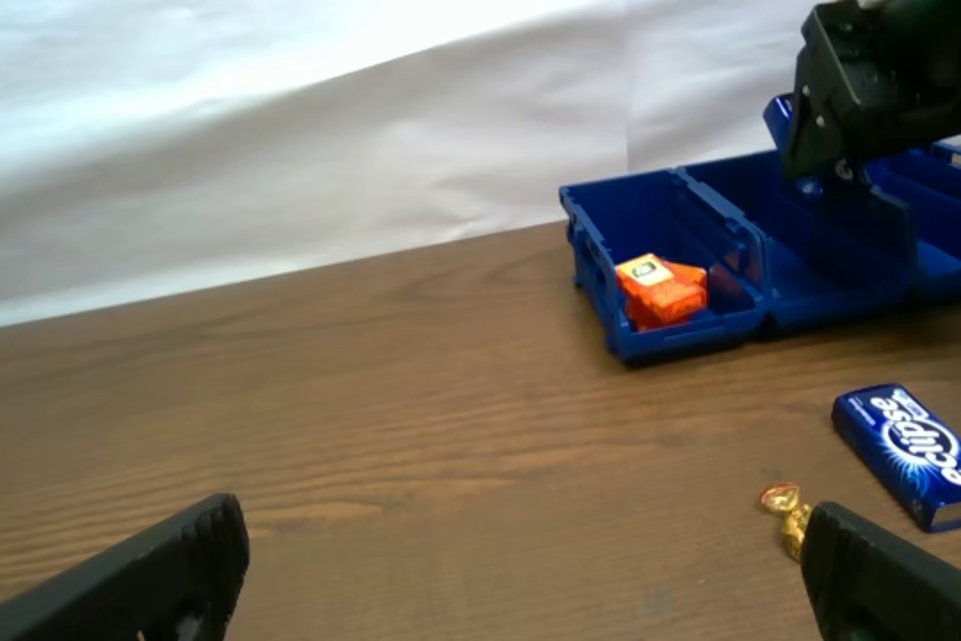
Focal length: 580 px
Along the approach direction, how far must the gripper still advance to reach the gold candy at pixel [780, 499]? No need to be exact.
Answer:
~15 centimeters
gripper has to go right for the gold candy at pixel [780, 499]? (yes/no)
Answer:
yes
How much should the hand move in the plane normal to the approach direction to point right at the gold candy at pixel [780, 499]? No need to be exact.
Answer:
12 centimeters right, then 13 centimeters down
